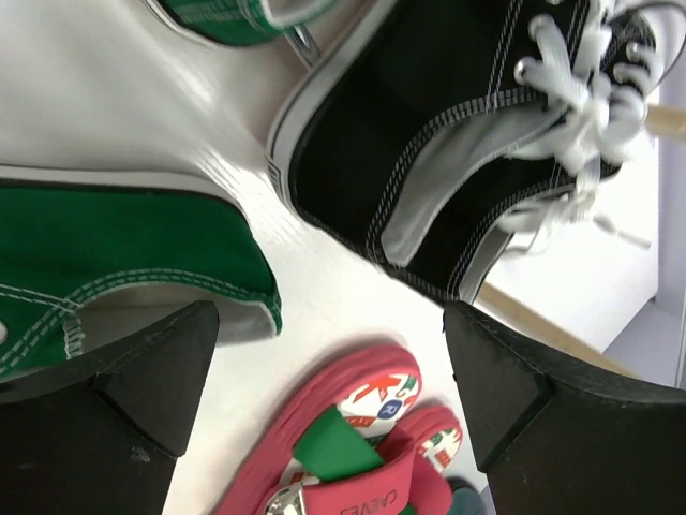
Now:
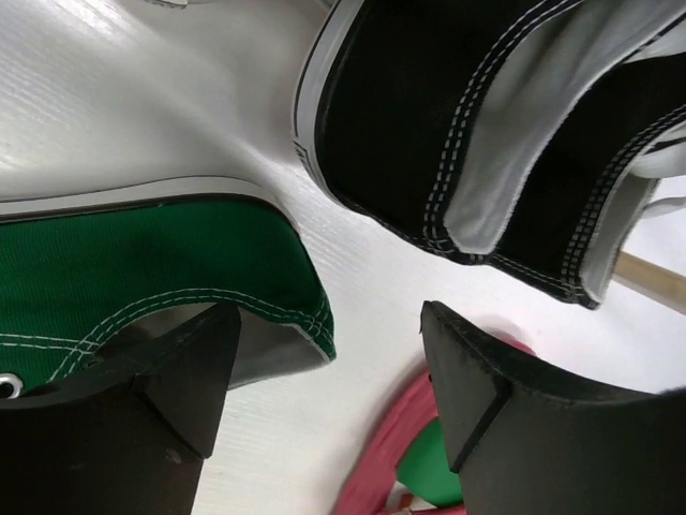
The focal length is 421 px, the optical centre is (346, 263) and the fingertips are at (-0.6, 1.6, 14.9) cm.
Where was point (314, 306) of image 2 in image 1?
[271, 294]
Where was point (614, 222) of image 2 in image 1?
[483, 259]
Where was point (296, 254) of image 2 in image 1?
[254, 247]
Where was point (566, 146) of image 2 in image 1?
[460, 201]
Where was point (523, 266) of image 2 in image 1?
[422, 280]
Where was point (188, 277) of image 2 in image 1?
[164, 259]
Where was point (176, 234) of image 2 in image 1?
[160, 220]
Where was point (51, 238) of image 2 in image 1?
[51, 206]
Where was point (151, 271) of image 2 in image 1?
[133, 249]
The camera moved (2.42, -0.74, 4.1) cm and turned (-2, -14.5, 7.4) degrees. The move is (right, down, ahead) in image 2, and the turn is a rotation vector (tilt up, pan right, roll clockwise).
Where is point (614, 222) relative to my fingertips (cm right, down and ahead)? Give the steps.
Match in image 1: (483, 259)
Lens distortion: small
With the camera's turn undone = (483, 259) rotated by (2, 14.5, -7.4) degrees = (612, 215)
Shift in y = 215 - 222 = -7 px, too small to triangulate
Depth by eye ~ 14.2 cm
Right of the camera ~ 9.2 cm
Down from the camera ~ -1.4 cm
From the fingertips = (right, down, depth) - fingertips = (9.2, -1.4, 14.2) - (-0.6, 1.6, 14.9) = (9.8, -3.0, -0.7) cm
Between the fingers? no
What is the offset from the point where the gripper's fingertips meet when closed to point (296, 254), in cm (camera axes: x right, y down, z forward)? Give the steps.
Match in image 1: (254, 247)
Lens distortion: small
With the camera's turn undone = (254, 247) rotated by (2, 14.5, -7.4) degrees = (359, 238)
Shift in x = 359 - 296 = 63 px
Pixels from centre = 359 - 346 = 13 px
Depth = (focal length * move right - pixels from centre * move ahead) / shift = (421 * 2.42 - 13 * 4.1) / 63 = (1018.82 - 53.3) / 63 = 965.52 / 63 = 15.3 cm
Right of the camera = (x - centre x) * depth / focal length = (296 - 346) * 15.3 / 421 = -1.8 cm
Down from the camera = (y - centre y) * depth / focal length = (254 - 263) * 15.3 / 421 = -0.3 cm
From the fingertips = (right, down, depth) - fingertips = (-1.8, -0.3, 15.3) - (-0.6, 1.6, 14.9) = (-1.2, -1.9, 0.4) cm
Between the fingers? no
